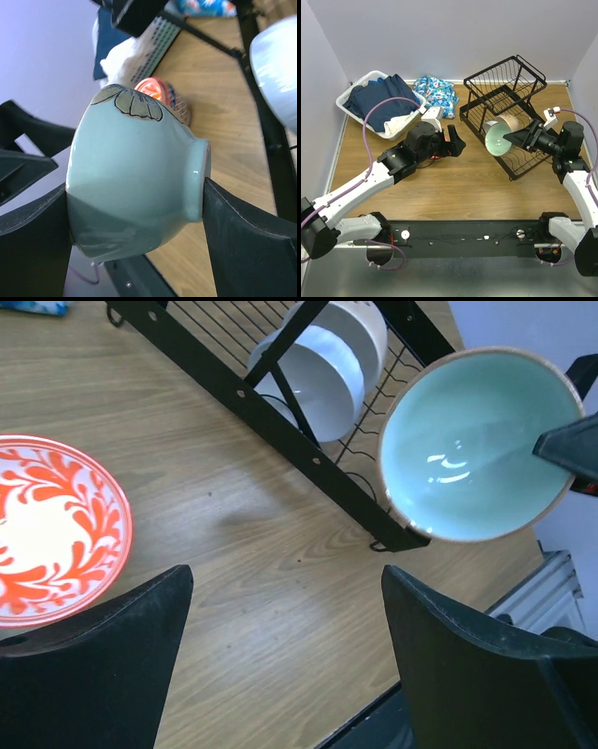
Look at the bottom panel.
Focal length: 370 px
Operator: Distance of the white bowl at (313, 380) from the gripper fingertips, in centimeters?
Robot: Measured from the fingertips, the white bowl at (313, 380) is 23.5 centimeters away.
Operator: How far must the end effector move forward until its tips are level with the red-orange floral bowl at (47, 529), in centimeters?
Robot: The fingertips would draw even with the red-orange floral bowl at (47, 529) after a forward move of 8.2 centimeters.
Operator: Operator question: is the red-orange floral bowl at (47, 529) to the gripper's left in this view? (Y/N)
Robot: Y
